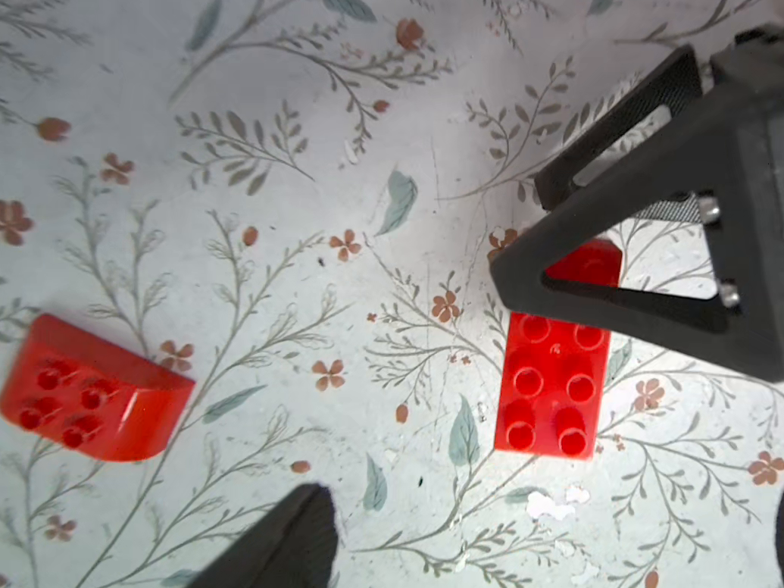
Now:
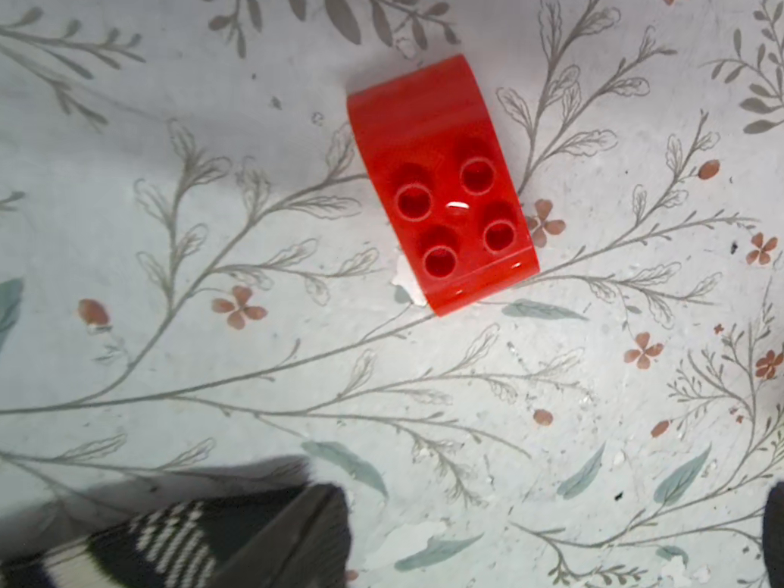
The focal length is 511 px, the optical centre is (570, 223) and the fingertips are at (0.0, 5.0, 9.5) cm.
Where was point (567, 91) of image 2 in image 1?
[118, 277]
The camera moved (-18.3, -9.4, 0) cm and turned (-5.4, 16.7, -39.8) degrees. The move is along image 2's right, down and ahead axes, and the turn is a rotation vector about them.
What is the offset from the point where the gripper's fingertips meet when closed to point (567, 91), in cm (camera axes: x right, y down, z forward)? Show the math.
In image 1: (118, 277)
Lens distortion: small
Corrected for the turn = (118, 277) rotated by (5.4, -16.7, 39.8) degrees = (-128, -254)
Disparity in x = -128 − 567 = -695 px
Pixels from centre = -128 − 570 = -698 px
Depth = (focal length × move right − pixels from centre × move ahead) / disparity = (511 × (-18.3) − (-698) × 0) / (-695) = (-9351.3 − 0) / (-695) = -9351.3 / (-695) = 13.5 cm
Right of the camera ≈ -0.1 cm
Down from the camera ≈ -3.3 cm
Offset = (right, down, depth) − fingertips = (-0.1, -3.3, 13.5) − (0.0, 5.0, 9.5) = (-0.1, -8.3, 4.0) cm
Is that point where the fingertips would close? no
